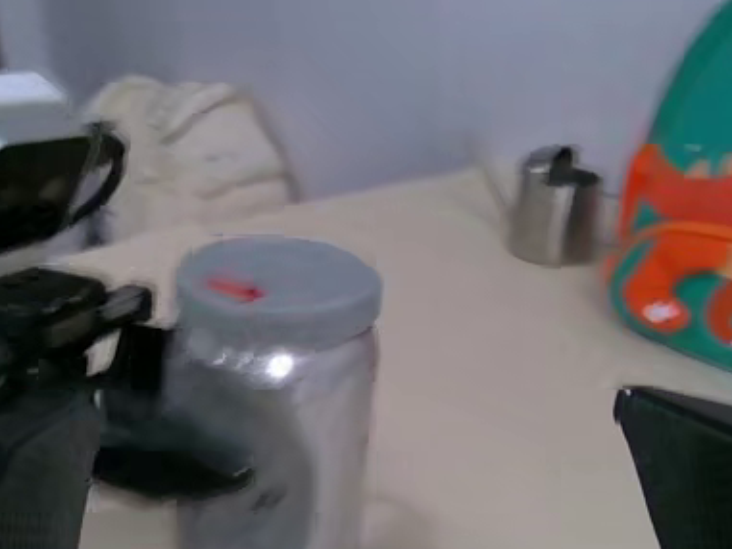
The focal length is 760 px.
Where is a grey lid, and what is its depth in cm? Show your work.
Location: (258, 290)
Endpoints: (177, 280), (381, 301)
Size in pixels = √((381 − 177)² + (301 − 280)²) = 205 px
Actual size ≈ 6.0 cm
Distance = focal length × actual size / size in pixels = 760 × 6.0 / 205 = 22.2 cm
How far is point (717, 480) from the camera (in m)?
0.079
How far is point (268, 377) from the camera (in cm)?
21.0
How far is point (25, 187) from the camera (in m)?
0.217
